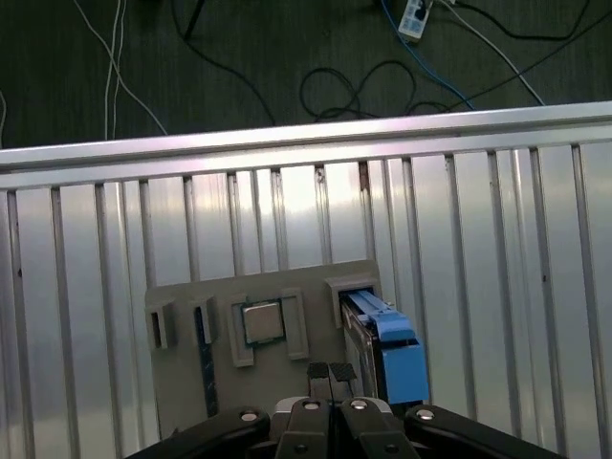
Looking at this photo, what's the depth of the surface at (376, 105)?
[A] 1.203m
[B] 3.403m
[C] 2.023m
A

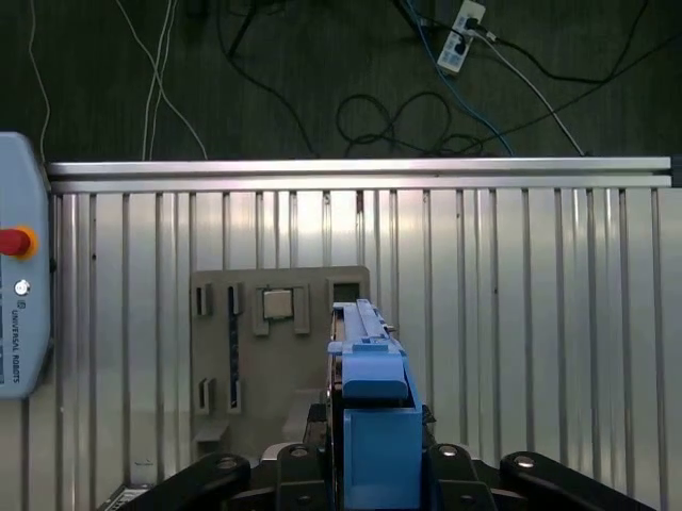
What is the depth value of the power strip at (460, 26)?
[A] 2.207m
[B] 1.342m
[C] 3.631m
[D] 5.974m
B

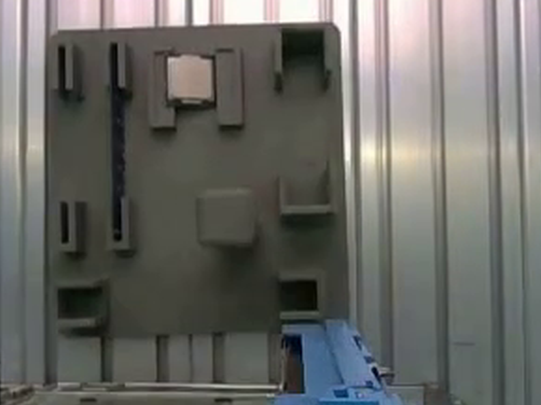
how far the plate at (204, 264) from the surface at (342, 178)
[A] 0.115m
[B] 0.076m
A

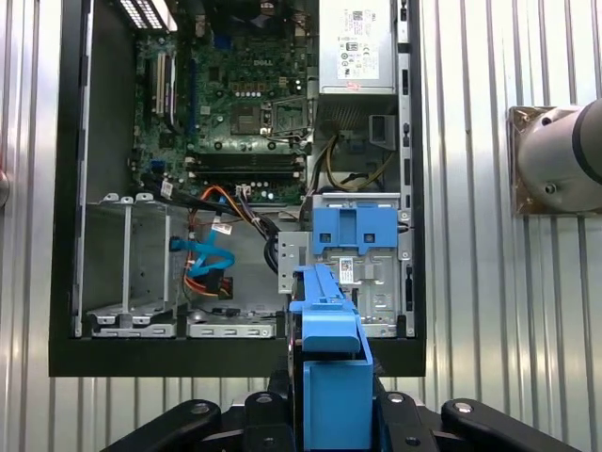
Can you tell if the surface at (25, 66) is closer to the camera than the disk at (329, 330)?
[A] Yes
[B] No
B

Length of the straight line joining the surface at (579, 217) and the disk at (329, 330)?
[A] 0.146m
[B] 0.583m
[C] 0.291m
B

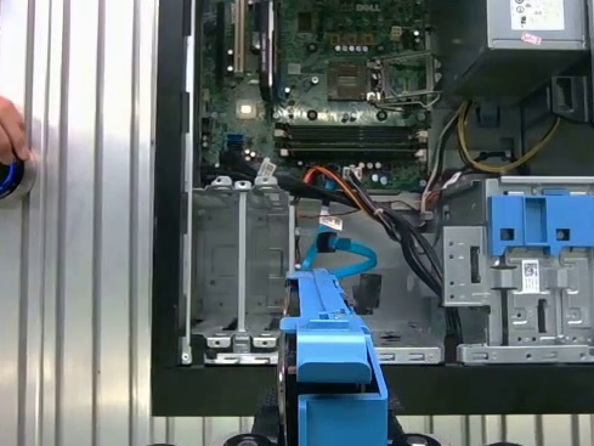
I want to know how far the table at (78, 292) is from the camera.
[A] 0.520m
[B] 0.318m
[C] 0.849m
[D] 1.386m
A

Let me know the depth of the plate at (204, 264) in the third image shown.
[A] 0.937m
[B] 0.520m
B

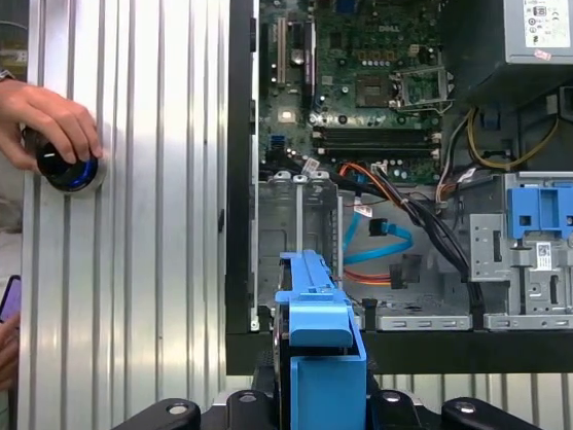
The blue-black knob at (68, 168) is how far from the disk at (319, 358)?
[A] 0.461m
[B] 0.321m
A

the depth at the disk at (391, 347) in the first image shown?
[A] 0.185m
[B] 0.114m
A

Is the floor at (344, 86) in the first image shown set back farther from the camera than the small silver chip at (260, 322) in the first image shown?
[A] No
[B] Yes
B

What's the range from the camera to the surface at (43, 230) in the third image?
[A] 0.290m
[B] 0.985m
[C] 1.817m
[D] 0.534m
D

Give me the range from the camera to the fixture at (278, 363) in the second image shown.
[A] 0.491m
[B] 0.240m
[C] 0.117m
A

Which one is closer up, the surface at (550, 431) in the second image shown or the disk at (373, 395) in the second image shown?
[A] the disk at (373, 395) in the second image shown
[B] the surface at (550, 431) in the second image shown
A

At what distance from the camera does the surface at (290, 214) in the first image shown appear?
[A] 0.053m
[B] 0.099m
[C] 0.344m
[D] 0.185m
C

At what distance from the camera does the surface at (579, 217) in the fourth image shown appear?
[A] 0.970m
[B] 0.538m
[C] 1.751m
B

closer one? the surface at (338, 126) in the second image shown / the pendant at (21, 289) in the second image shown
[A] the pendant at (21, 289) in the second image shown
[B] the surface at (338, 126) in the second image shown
A

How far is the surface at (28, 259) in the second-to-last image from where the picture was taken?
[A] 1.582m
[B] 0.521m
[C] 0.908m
B

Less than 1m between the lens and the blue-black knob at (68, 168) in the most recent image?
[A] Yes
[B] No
A

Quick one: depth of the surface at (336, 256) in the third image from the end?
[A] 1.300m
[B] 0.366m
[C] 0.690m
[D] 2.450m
B

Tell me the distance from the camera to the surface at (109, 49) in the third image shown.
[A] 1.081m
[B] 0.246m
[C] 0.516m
C

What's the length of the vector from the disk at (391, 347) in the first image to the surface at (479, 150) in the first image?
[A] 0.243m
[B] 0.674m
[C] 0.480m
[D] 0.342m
A

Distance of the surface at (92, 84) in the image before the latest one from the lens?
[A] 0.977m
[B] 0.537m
B

